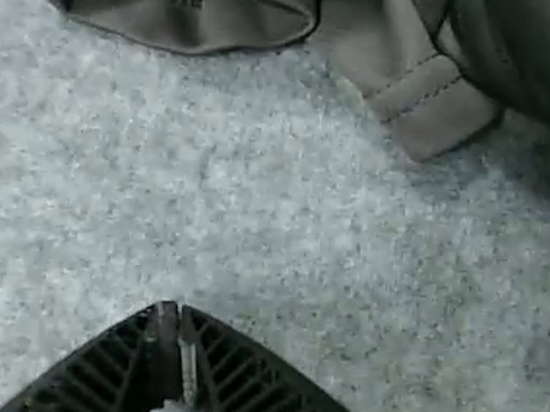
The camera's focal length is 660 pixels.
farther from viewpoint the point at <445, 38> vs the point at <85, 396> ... The point at <445, 38>.
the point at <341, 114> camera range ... 15.1 cm.
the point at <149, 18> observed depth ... 14.7 cm.
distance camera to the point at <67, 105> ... 14.5 cm.
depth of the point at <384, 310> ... 14.6 cm.
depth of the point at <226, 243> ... 14.4 cm.
